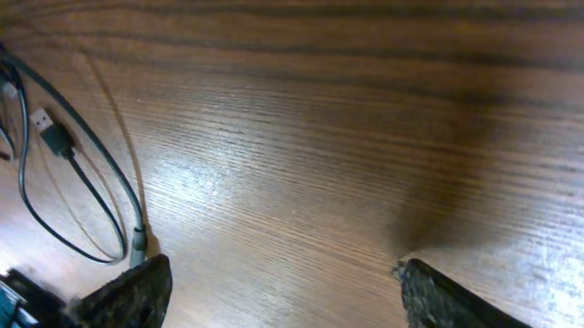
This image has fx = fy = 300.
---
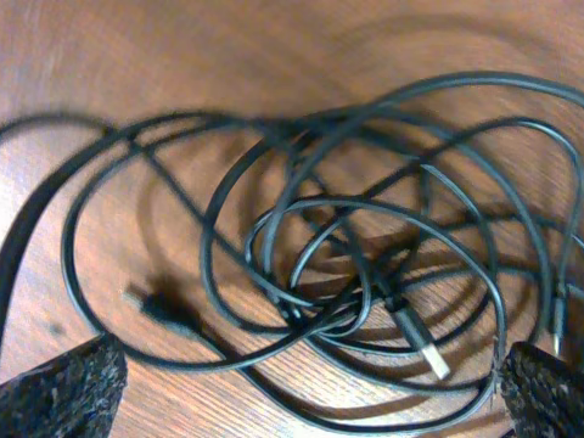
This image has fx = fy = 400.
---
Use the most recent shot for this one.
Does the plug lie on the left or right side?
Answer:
right
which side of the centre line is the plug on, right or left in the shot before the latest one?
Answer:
left
